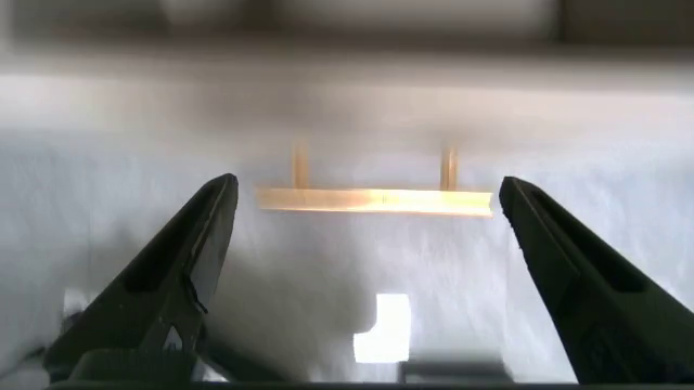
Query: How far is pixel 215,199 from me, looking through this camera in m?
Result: 0.101 meters.
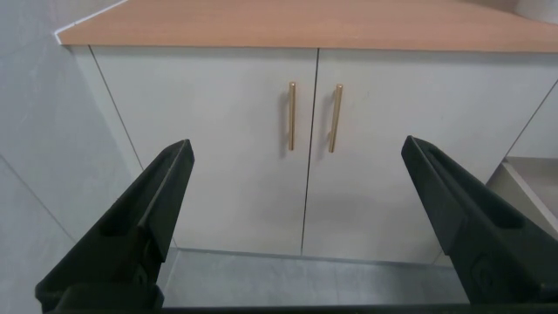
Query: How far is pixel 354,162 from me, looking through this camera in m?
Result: 0.588 meters.
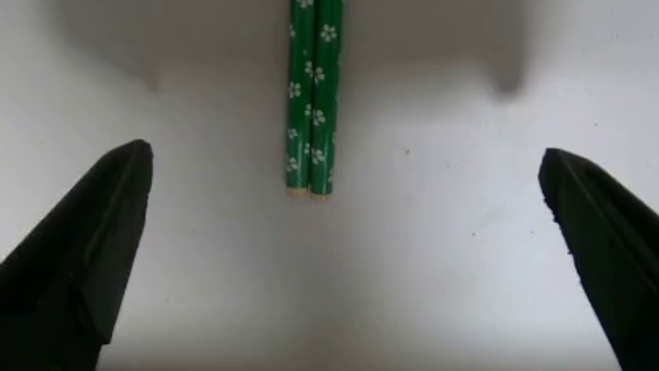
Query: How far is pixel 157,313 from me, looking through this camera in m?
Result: 0.193 meters.
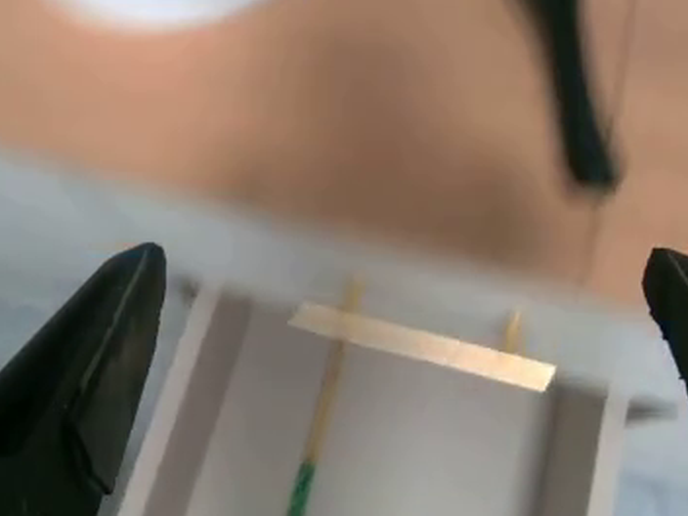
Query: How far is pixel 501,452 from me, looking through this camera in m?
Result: 0.614 meters.
